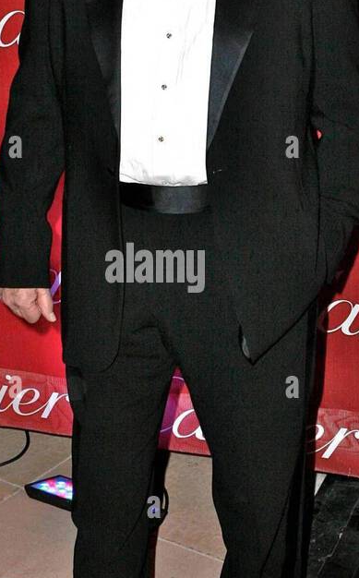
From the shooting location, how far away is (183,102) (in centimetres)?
215

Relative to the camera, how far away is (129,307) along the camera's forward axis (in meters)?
2.26

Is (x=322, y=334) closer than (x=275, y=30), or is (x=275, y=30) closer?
(x=275, y=30)

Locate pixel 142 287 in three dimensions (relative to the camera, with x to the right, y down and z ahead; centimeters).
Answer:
(-6, 0, 224)

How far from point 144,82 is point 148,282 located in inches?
12.5

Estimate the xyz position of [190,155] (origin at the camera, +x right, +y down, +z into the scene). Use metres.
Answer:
(0.02, -0.21, 2.16)

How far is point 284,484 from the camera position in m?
2.39

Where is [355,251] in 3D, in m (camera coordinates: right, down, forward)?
(0.40, -0.09, 3.18)

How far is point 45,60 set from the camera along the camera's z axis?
2.28 metres

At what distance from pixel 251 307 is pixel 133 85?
400mm

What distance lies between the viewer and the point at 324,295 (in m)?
3.16

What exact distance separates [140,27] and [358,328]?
1262mm

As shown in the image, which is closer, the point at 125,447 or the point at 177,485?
the point at 125,447

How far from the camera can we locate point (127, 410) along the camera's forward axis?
2.33m

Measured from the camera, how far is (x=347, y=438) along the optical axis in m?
3.34

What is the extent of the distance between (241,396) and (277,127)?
1.47 feet

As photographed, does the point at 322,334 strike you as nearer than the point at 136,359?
No

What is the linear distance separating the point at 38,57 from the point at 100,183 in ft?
0.79

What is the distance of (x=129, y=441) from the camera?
2347mm

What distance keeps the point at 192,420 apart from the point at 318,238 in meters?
1.31

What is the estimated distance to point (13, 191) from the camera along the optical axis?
234 cm
